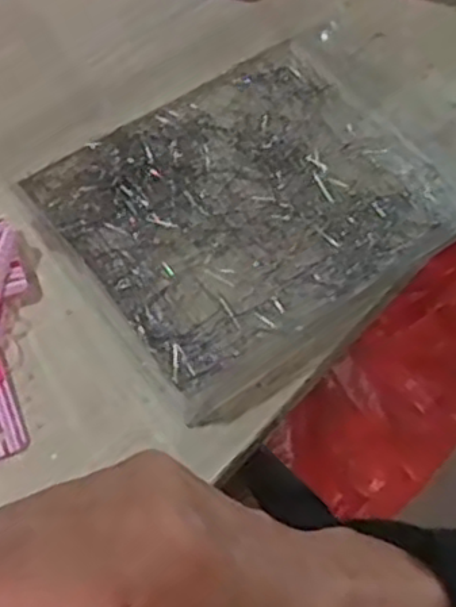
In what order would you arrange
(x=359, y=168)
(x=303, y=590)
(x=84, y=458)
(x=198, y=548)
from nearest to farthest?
(x=198, y=548) < (x=303, y=590) < (x=84, y=458) < (x=359, y=168)

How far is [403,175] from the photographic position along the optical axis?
1.598 feet

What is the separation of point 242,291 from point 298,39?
19.6 centimetres

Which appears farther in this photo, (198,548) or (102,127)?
(102,127)

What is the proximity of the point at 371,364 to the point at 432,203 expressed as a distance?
0.770m

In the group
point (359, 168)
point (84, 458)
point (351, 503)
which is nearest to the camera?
point (84, 458)

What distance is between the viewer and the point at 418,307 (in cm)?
122.0

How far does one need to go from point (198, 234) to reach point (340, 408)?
79.7cm

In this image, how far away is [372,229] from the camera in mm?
457

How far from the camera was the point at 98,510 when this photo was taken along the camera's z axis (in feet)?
0.691

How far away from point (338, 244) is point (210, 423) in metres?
0.122

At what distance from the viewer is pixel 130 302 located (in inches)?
16.53

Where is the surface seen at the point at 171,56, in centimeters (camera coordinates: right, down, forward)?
(-3.5, -15.4, 51.2)

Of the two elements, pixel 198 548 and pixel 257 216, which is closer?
pixel 198 548

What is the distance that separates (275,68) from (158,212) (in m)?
0.139

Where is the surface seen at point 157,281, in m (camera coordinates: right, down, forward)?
(-0.036, -0.011, 0.427)

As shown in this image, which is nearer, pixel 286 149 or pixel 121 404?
pixel 121 404

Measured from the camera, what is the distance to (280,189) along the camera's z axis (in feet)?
1.524

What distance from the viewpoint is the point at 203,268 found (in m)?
0.435

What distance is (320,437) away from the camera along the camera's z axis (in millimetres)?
1174

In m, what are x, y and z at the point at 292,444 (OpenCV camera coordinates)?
(0.087, 0.191, 1.161)

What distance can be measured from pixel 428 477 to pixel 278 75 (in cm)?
95.6

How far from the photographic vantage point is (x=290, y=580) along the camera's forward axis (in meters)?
0.229
